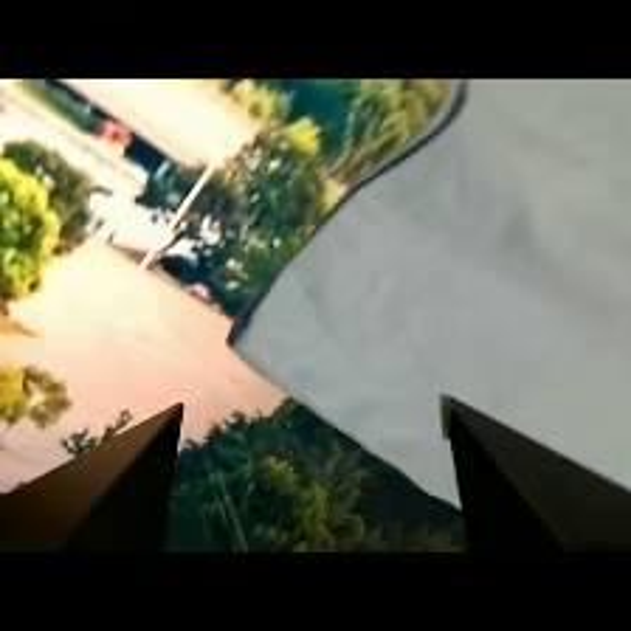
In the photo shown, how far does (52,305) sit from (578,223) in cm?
19.9

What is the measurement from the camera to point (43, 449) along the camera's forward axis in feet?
0.748

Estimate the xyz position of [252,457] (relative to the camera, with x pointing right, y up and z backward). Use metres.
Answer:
(-0.016, -0.049, -0.253)

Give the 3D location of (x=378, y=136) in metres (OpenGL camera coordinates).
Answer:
(0.029, 0.066, -0.233)

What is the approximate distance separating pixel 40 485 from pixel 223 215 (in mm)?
150

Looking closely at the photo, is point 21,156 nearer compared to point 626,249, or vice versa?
point 21,156

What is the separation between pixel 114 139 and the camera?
0.676ft

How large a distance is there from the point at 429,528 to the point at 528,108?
17.5 cm

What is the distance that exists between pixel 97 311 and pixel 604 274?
7.83 inches

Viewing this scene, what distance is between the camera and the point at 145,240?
0.716 feet

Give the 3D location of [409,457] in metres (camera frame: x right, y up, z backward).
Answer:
(0.047, -0.054, -0.276)

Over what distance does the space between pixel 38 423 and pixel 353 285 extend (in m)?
0.119

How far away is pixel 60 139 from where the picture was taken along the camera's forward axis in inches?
7.93

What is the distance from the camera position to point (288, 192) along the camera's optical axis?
0.229 meters

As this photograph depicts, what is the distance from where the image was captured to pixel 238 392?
244 mm

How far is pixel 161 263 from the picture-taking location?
222mm

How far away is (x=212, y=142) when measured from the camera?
216 mm

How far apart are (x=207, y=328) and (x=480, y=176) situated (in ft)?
0.373

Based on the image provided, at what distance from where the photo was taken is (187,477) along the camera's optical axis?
0.812 ft
